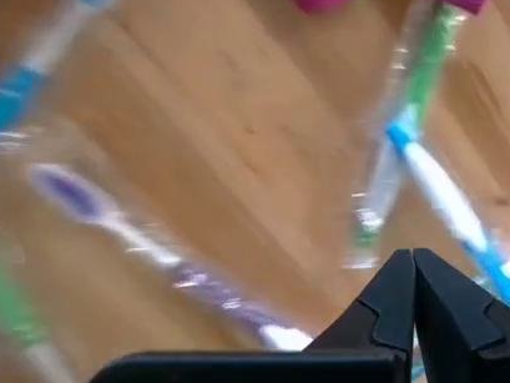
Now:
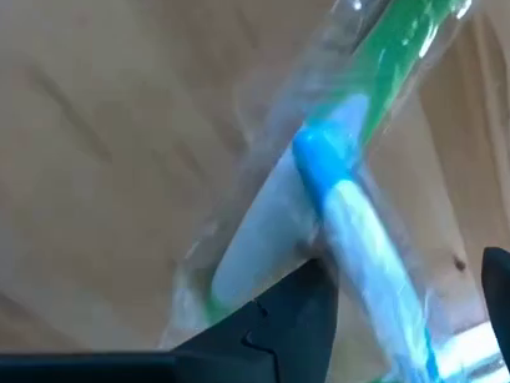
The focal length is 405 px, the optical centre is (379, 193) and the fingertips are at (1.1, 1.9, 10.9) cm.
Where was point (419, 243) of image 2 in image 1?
[473, 186]
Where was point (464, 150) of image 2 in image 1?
[479, 129]
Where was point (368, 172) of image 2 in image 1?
[429, 143]
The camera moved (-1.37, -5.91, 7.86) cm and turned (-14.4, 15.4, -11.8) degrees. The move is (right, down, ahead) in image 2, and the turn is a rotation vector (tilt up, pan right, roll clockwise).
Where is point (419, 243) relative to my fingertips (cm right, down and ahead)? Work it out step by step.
Match in image 1: (473, 186)
Lens distortion: small
Corrected for the turn = (473, 186) rotated by (14.4, -15.4, 11.8) degrees = (374, 92)
Parallax in y = 92 − 243 = -151 px
Pixels from centre = 92 − 193 = -101 px
Depth = (focal length × move down − pixels from centre × move ahead) / parallax = (405 × (-5.91) − (-101) × 7.86) / (-151) = (-2393.55 − (-793.86)) / (-151) = -1599.69 / (-151) = 10.6 cm
Right of the camera = (x − centre x) × depth / focal length = (419 − 379) × 10.6 / 405 = 1.0 cm
Down from the camera = (y − centre y) × depth / focal length = (243 − 193) × 10.6 / 405 = 1.3 cm
From the fingertips = (right, down, depth) − fingertips = (1.0, 1.3, 10.6) − (1.1, 1.9, 10.9) = (-0.1, -0.6, -0.3) cm
Between the fingers? yes
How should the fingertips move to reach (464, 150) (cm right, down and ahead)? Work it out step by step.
Match in image 1: (479, 129)
Lens distortion: small
Corrected for the turn = (479, 129) rotated by (14.4, -15.4, 11.8) degrees = (393, 34)
Parallax in y = 34 − 150 = -116 px
Pixels from centre = 34 − 193 = -159 px
Depth = (focal length × move down − pixels from centre × move ahead) / parallax = (405 × (-5.91) − (-159) × 7.86) / (-116) = (-2393.55 − (-1249.74)) / (-116) = -1143.81 / (-116) = 9.9 cm
Right of the camera = (x − centre x) × depth / focal length = (464 − 379) × 9.9 / 405 = 2.1 cm
Down from the camera = (y − centre y) × depth / focal length = (150 − 193) × 9.9 / 405 = -1.1 cm
From the fingertips = (right, down, depth) − fingertips = (2.1, -1.1, 9.9) − (1.1, 1.9, 10.9) = (1.0, -3.0, -1.0) cm
Between the fingers? no
